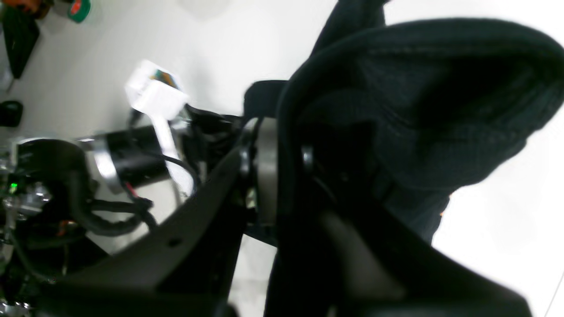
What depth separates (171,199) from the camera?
32.8 cm

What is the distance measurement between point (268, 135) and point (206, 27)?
33.6 centimetres

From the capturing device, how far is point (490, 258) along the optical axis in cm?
19.8

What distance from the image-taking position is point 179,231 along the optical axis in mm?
60

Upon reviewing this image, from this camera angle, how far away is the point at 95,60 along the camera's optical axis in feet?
1.459

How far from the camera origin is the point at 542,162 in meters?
0.197

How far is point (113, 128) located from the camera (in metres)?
0.393

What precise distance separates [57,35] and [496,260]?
0.815 meters

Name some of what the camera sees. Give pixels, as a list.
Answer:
- black cloth (423, 110)

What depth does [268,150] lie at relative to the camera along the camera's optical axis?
94 mm

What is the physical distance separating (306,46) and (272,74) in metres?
0.052

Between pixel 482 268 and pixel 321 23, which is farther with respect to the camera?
pixel 321 23

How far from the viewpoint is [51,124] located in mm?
462

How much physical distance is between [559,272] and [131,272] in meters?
0.286

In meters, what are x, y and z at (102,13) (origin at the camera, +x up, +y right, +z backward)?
(0.282, -0.351, -0.464)

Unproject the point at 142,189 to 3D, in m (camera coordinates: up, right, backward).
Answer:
(-0.045, -0.204, -0.350)

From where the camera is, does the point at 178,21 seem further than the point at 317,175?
Yes

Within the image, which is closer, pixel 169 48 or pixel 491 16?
pixel 491 16
